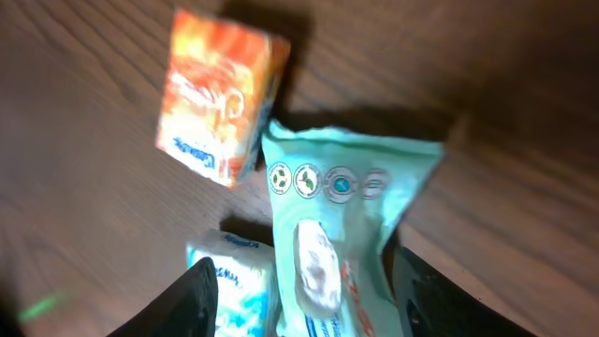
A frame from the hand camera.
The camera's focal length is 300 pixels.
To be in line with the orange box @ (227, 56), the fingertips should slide 3.0 centimeters left.
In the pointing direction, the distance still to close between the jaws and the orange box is 6.6 centimeters.
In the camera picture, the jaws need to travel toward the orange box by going up.
